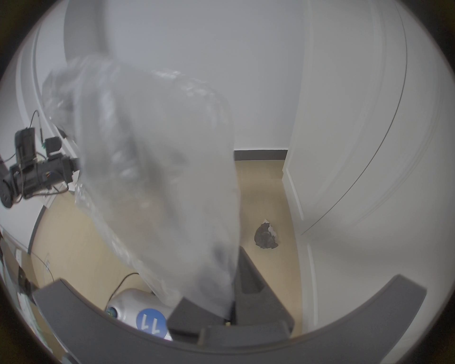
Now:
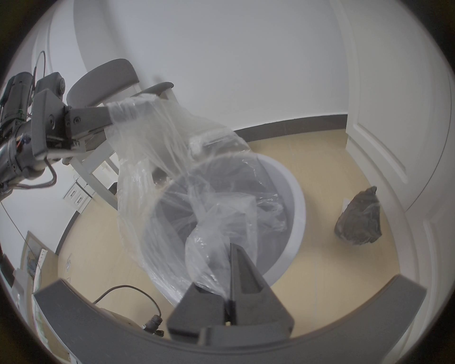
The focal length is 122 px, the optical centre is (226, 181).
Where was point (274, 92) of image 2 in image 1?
[234, 129]
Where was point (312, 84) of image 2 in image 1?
[266, 127]
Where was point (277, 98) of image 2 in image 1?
[236, 134]
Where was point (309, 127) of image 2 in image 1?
[258, 156]
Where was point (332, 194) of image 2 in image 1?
[259, 215]
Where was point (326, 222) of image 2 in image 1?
[251, 232]
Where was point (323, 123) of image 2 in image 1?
[270, 154]
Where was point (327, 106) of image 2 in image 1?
[275, 143]
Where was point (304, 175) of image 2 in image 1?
[244, 199]
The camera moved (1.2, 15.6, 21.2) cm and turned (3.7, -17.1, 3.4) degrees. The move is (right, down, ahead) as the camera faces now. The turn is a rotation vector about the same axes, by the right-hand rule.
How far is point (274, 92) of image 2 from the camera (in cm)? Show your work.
In image 1: (234, 129)
Lens distortion: too large to triangulate
Depth: about 50.4 cm
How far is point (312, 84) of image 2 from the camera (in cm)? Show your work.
In image 1: (266, 127)
Lens distortion: too large to triangulate
Depth: about 41.8 cm
